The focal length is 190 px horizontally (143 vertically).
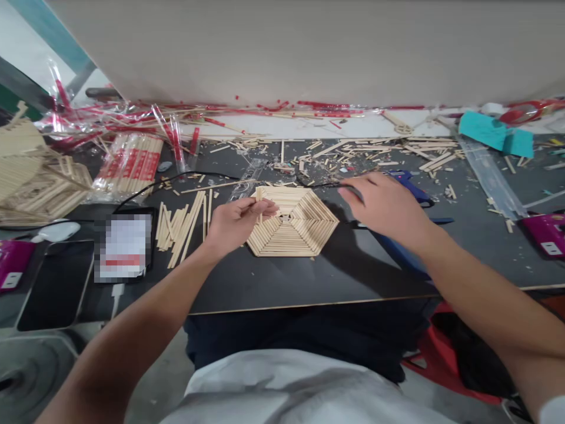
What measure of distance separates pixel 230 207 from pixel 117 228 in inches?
18.03

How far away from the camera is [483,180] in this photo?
1.437 feet

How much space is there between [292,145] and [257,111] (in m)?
0.163

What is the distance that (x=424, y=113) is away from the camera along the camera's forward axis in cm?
53.5

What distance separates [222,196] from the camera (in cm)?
36.5

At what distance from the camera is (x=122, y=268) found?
25.4cm

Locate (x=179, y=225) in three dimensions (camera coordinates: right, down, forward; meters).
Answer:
(-0.186, 0.033, 0.326)

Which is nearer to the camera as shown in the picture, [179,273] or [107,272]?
[179,273]

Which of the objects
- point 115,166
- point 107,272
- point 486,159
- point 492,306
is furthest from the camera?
point 486,159

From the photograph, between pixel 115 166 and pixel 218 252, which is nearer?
pixel 218 252

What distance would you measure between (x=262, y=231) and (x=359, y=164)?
299 millimetres

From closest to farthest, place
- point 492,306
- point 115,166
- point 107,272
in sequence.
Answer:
point 492,306 < point 107,272 < point 115,166

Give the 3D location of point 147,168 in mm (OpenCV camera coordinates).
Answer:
(-273, -114, 363)

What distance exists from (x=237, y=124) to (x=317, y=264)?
46.4cm

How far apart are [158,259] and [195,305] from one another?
0.384 ft

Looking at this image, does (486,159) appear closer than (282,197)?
No

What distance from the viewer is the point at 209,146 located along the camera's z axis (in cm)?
43.0

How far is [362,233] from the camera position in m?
0.347

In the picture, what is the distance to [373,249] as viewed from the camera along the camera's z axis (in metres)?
0.340

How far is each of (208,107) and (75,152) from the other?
328 mm

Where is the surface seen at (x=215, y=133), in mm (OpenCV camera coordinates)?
(-161, -249, 446)

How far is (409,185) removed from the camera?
0.381 meters

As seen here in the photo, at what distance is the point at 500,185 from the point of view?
430 mm
